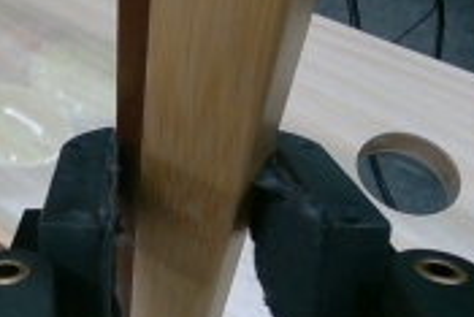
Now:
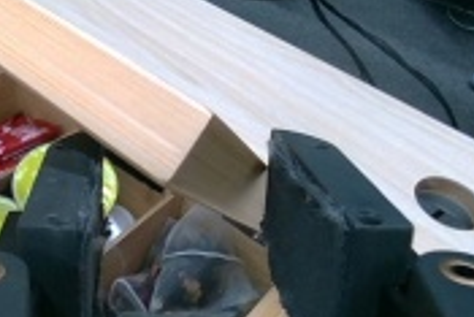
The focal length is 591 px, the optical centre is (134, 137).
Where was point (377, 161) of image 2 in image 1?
[303, 124]
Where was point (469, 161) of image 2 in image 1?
[434, 95]
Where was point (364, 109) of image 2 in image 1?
hidden
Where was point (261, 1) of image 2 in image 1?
out of view
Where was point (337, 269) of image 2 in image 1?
on the gripper
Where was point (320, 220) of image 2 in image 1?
on the gripper
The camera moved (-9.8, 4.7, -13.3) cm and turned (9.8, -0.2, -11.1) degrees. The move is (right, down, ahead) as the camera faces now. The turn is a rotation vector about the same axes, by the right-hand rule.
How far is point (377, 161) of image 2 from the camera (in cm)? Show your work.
Match in image 1: (303, 124)
Lens distortion: small
With the camera's turn undone = (303, 124) rotated by (-9.8, 0.2, 11.1) degrees = (297, 259)
Parallax in y = 259 - 161 = 98 px
Pixels from centre = 259 - 137 = 122 px
Depth = (focal length × move down - pixels from centre × move ahead) / parallax = (591 × 4.7 - 122 × (-13.3)) / 98 = (2777.7 - (-1622.6)) / 98 = 4400.3 / 98 = 44.9 cm
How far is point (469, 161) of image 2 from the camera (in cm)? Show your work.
Match in image 1: (434, 95)
Lens distortion: small
With the camera's turn undone = (434, 95) rotated by (-9.8, 0.2, 11.1) degrees = (433, 255)
Parallax in y = 255 - 161 = 94 px
Pixels from centre = 255 - 137 = 118 px
Depth = (focal length × move down - pixels from centre × move ahead) / parallax = (591 × 4.7 - 118 × (-13.3)) / 94 = (2777.7 - (-1569.4)) / 94 = 4347.1 / 94 = 46.2 cm
